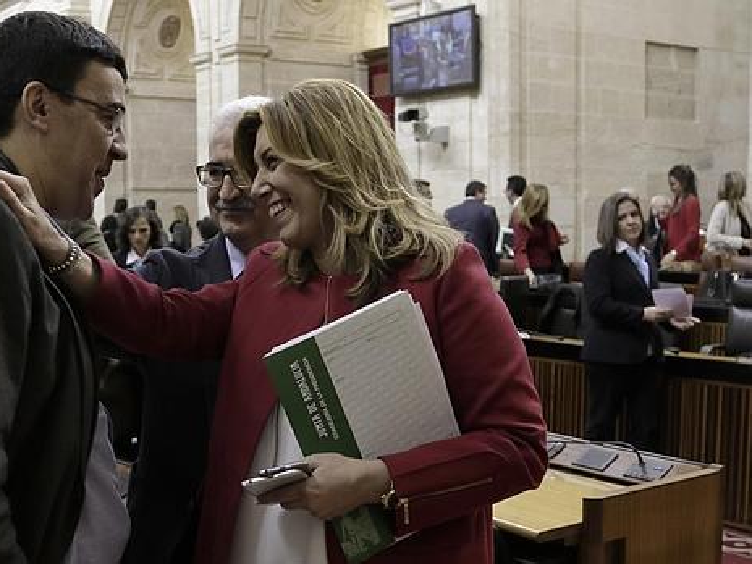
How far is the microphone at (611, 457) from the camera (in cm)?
310.7
